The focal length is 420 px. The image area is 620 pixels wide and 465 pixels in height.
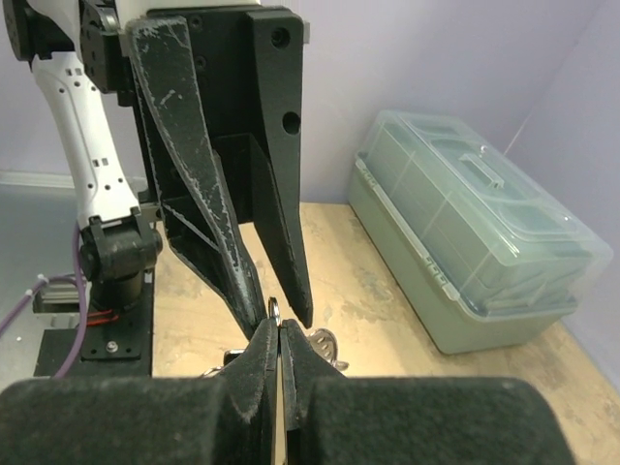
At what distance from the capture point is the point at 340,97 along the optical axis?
776mm

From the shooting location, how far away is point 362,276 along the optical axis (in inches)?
29.16

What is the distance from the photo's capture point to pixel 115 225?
0.469 metres

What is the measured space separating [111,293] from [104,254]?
89mm

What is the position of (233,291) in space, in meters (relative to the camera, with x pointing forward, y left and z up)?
(0.161, 0.030, -0.023)

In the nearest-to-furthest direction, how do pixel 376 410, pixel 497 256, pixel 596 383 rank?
1. pixel 376 410
2. pixel 497 256
3. pixel 596 383

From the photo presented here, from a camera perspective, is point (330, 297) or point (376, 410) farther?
point (330, 297)

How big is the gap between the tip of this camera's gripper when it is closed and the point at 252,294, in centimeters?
1.6

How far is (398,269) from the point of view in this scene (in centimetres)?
73.4

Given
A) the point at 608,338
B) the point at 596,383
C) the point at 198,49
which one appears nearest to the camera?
the point at 198,49

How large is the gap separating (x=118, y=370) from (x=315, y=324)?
0.279m

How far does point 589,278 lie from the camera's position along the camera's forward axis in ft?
1.995

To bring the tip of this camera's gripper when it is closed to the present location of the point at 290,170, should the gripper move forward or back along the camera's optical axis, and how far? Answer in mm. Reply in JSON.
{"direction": "forward", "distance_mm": 20}

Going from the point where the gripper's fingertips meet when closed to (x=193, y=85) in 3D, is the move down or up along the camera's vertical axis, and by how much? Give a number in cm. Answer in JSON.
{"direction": "up", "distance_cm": 8.2}

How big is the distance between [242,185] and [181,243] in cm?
4.4

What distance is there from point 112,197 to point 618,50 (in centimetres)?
85.1

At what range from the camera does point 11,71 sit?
0.608 m

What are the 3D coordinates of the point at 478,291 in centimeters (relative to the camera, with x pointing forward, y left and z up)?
(57.3, -22.3, -7.8)

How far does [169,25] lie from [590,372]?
815mm

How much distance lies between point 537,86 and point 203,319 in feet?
2.585

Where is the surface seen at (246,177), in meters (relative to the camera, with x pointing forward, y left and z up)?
(0.183, 0.028, 0.024)

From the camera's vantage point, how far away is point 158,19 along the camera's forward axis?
146 mm

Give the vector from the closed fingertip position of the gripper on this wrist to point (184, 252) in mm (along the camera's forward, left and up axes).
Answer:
(49, 49, 19)

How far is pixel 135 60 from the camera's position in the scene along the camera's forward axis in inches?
5.76

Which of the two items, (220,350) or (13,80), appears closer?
(220,350)

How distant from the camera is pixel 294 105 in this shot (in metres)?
0.169

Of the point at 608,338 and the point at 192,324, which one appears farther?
the point at 608,338
